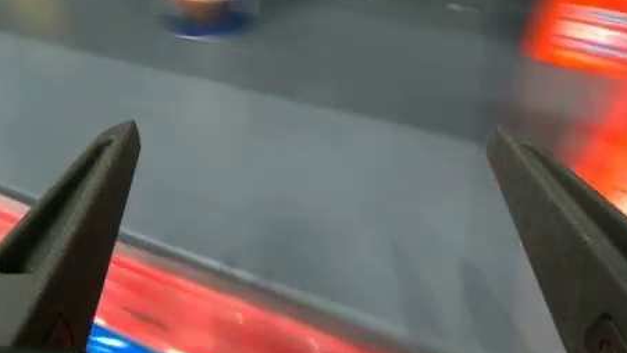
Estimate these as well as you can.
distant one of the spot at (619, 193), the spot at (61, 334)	The spot at (619, 193).
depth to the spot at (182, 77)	31.7 centimeters.
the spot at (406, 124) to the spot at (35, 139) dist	22.8 centimeters.
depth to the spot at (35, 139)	26.0 centimeters.
